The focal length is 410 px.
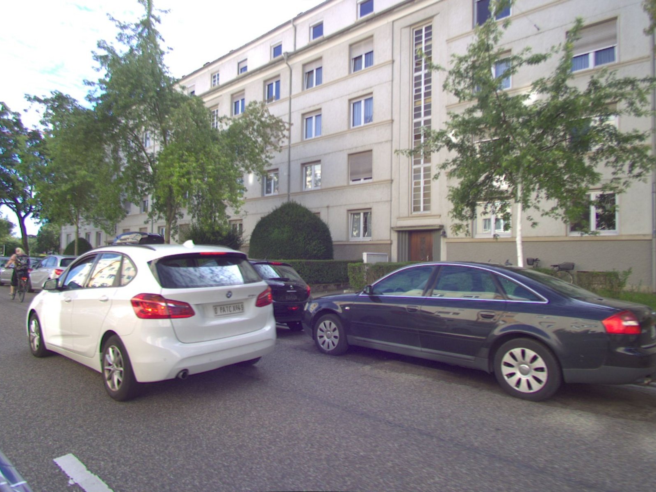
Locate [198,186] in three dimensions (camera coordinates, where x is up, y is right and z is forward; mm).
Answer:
(2217, -4961, 15376)

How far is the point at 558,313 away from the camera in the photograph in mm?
4166

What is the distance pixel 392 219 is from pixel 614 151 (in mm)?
12481

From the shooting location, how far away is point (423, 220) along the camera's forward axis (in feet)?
64.7

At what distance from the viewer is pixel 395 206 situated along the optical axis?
2070cm

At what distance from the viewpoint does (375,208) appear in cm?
2130

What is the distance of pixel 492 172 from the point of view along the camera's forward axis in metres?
10.6

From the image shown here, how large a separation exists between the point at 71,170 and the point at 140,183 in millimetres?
10432

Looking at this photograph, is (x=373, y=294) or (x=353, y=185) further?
(x=353, y=185)

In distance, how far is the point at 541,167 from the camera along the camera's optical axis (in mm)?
9834

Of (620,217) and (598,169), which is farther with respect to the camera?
(620,217)

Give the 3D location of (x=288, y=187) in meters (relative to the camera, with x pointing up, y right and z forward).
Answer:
(3.56, -2.48, 25.36)

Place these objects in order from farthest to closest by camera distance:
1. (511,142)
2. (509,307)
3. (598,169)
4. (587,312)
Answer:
(511,142) → (598,169) → (509,307) → (587,312)

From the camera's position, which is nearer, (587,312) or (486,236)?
(587,312)

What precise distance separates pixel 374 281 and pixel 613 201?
5.68 meters

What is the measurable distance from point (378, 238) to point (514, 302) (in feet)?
54.7

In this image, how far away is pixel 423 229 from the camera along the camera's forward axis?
1994cm

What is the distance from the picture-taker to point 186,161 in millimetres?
15723

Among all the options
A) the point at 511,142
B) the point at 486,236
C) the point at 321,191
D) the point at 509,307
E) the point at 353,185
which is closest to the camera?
the point at 509,307

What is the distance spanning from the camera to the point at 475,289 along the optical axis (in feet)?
19.4

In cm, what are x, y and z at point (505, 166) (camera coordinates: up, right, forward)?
(182, 414, 977)

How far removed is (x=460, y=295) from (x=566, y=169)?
5.60 meters

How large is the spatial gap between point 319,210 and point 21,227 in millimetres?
28297
